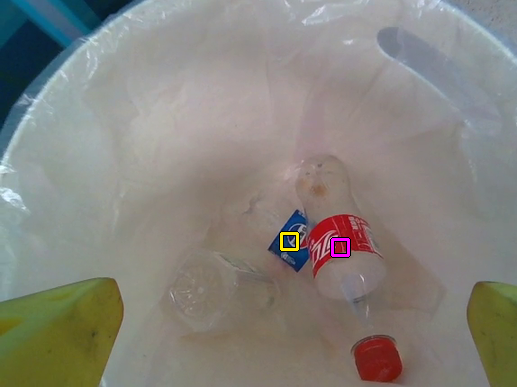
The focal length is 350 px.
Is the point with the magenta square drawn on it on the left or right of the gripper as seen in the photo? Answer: Right, that's it.
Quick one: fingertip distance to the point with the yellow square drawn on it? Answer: It measures 11.1 inches.
